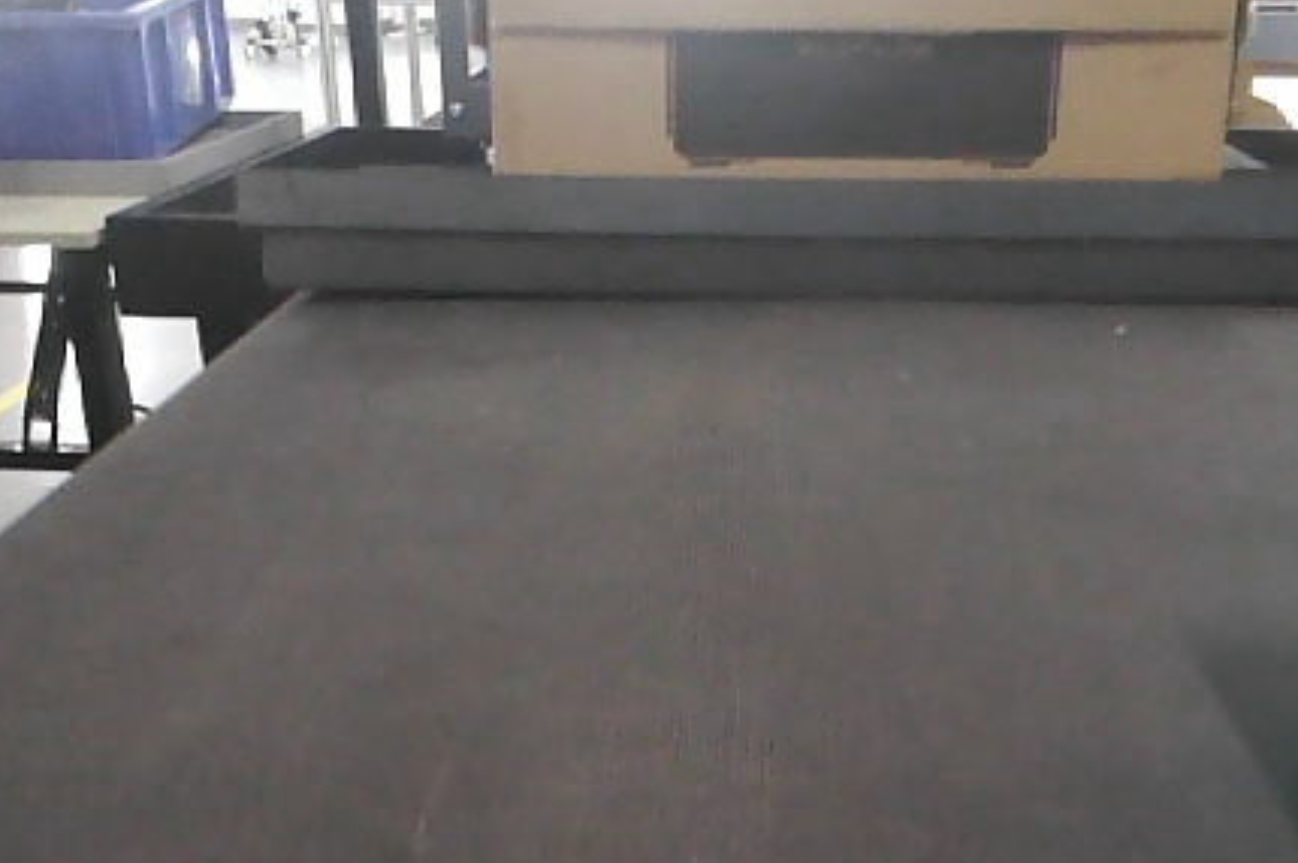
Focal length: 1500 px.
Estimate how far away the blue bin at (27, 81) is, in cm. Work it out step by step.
Physical size ~ 13.9 cm
Endpoints: (27, 13), (27, 158)
Apparent size = 158 - 13 = 145 px
Distance = focal length * physical size / apparent size = 1500 * 13.9 / 145 = 143.8 cm
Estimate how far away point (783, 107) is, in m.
0.96
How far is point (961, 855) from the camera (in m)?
0.41
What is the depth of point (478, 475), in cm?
67.7
